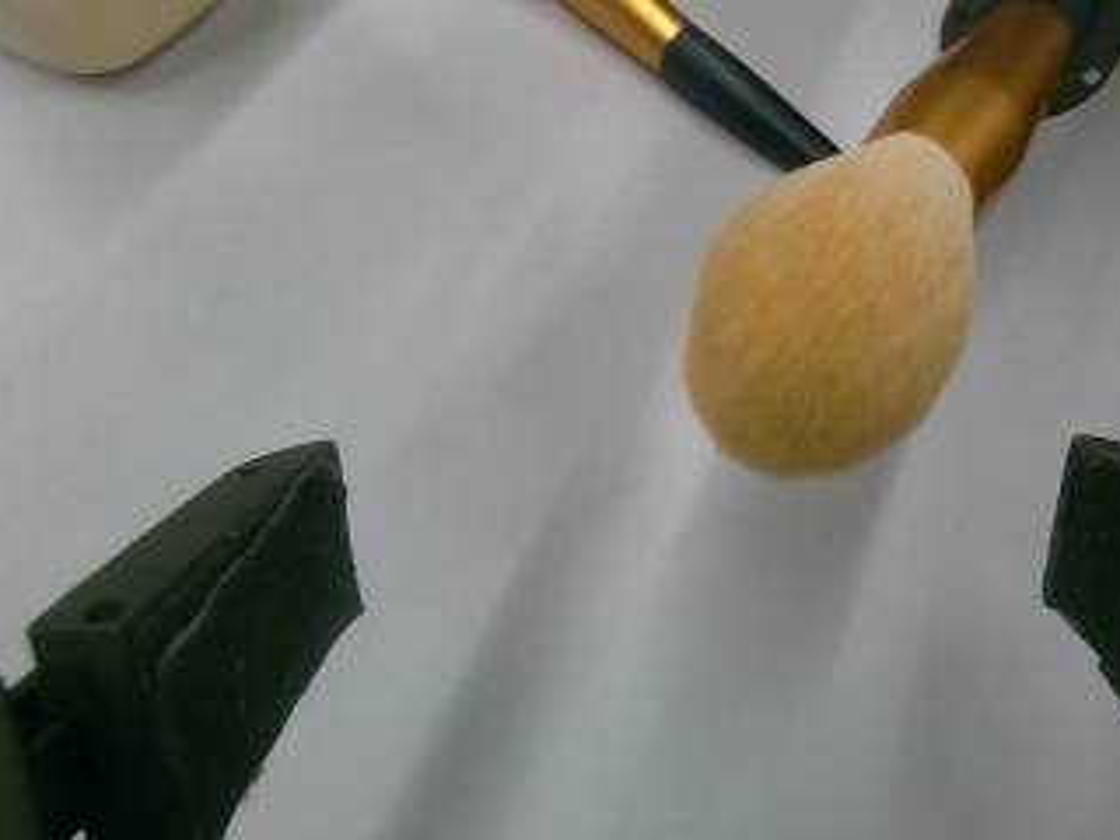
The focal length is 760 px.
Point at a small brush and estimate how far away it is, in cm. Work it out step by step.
Position in the image: (754, 117)
Edges: (687, 96), (724, 50)
Size in the image = sqrt((724 - 687)^2 + (96 - 50)^2) = 59 px
Physical size: about 1.6 cm
Depth = focal length * physical size / size in the image = 760 * 1.6 / 59 = 20.6 cm
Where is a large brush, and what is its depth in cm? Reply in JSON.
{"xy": [838, 274], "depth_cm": 11.2}
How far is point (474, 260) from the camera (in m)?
0.198
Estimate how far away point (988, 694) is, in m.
0.168
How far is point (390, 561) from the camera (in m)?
0.164
